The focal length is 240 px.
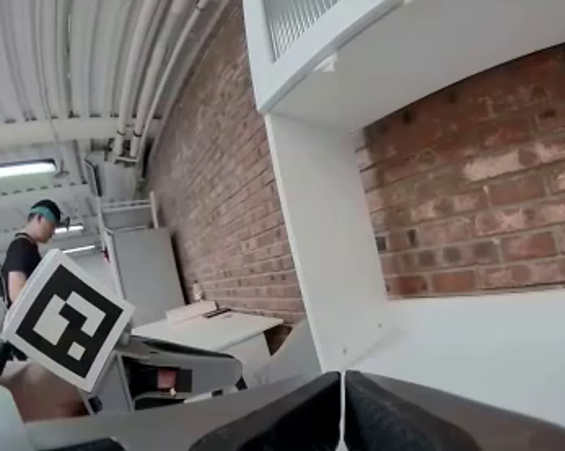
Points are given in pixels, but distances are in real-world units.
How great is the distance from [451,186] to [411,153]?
0.13 meters

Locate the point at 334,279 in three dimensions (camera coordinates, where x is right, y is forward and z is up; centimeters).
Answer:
(9.7, 45.4, -10.2)

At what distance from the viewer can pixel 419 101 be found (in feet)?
1.64

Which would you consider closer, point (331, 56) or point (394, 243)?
point (331, 56)

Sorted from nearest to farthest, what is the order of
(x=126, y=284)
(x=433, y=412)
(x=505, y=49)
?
(x=433, y=412)
(x=505, y=49)
(x=126, y=284)

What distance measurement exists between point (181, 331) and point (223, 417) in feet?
4.60

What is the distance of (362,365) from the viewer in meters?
0.40

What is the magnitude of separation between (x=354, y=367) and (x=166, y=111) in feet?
8.88

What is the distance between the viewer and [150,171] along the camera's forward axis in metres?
3.23

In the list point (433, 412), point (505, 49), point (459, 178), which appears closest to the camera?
point (433, 412)

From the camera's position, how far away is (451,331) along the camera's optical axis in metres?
0.40

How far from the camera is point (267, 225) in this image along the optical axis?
106.2cm

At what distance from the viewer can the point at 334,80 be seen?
1.237 feet

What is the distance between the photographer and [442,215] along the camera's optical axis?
48.2cm

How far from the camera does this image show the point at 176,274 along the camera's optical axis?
7.463 ft

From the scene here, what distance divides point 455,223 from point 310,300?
0.36 m

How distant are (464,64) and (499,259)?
1.286 feet

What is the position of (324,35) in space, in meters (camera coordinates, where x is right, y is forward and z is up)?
(0.046, 0.303, 0.269)

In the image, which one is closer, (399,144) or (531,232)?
(531,232)

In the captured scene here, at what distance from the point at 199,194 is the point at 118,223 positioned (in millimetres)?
1748

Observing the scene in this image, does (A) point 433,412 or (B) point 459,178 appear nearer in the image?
(A) point 433,412

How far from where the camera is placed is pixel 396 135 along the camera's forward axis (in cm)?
55.7

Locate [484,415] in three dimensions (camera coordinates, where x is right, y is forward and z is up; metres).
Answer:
(0.059, 0.046, -0.059)
